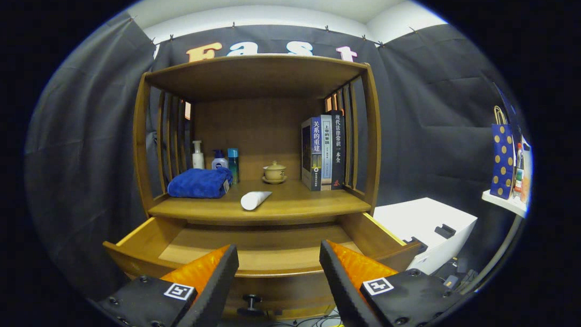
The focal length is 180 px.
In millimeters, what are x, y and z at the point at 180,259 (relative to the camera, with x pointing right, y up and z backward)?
(-267, -267, -303)

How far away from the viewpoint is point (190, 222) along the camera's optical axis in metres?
0.497

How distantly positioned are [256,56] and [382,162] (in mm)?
1101

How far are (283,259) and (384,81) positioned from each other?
1.485m

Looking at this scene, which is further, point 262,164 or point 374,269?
point 262,164

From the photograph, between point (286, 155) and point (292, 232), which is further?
point (286, 155)

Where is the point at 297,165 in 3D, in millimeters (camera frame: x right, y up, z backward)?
(29, -9, -733)

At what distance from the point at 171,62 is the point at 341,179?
1.492m

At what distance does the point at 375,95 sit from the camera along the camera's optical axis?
34.4 cm

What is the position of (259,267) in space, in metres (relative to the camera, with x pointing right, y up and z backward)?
(-0.066, -0.264, -0.321)

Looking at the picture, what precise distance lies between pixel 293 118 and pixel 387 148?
786mm

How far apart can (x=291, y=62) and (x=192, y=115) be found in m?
0.492

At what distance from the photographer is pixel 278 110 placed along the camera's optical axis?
702 millimetres

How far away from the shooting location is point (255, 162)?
0.708 m

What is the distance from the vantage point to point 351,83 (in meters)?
0.459

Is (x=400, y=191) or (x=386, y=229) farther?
(x=400, y=191)

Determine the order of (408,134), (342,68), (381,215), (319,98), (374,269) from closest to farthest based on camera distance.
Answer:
(374,269)
(342,68)
(381,215)
(319,98)
(408,134)

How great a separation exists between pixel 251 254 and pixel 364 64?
616mm

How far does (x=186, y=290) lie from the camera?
0.052 meters

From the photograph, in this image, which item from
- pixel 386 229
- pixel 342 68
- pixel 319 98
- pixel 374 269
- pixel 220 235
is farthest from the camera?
pixel 319 98

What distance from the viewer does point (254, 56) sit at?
32.6cm

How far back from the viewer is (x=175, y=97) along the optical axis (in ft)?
1.541

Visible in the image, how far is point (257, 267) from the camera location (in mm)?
319
